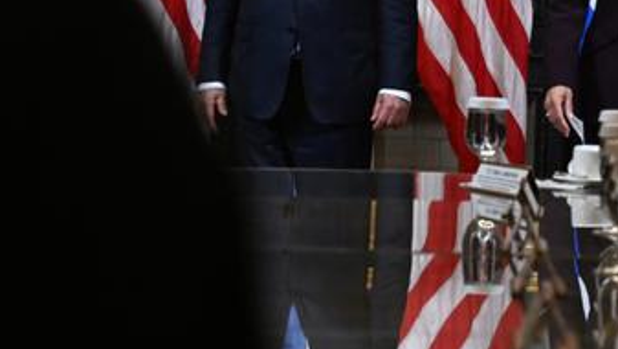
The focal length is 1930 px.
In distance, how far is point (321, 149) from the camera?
6.41m

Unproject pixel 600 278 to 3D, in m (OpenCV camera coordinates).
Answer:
(0.44, 0.15, 2.89)

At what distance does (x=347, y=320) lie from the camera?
103 inches

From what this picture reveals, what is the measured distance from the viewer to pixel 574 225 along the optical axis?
3.81m

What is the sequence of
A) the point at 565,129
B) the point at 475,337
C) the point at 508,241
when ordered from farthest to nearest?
the point at 565,129
the point at 508,241
the point at 475,337

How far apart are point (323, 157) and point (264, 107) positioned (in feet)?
0.83

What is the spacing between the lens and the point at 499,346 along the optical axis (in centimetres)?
239

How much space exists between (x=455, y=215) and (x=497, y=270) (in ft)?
2.91

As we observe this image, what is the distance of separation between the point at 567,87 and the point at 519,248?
265cm

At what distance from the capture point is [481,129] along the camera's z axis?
4065 millimetres

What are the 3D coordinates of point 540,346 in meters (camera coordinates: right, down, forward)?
(0.27, 0.20, 2.26)

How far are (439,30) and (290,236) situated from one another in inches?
166

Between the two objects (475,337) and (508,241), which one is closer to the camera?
(475,337)

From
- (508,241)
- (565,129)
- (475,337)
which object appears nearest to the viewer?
(475,337)

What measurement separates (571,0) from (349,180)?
1529 mm

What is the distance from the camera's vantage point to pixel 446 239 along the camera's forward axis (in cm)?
358

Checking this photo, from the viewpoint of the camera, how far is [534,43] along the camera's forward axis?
8.50 m

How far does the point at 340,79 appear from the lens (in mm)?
6399

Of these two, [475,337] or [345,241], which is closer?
[475,337]

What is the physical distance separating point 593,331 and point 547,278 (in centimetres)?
52

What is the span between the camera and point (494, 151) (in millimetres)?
4199

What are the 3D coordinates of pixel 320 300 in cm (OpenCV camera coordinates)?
(2, 18, 279)
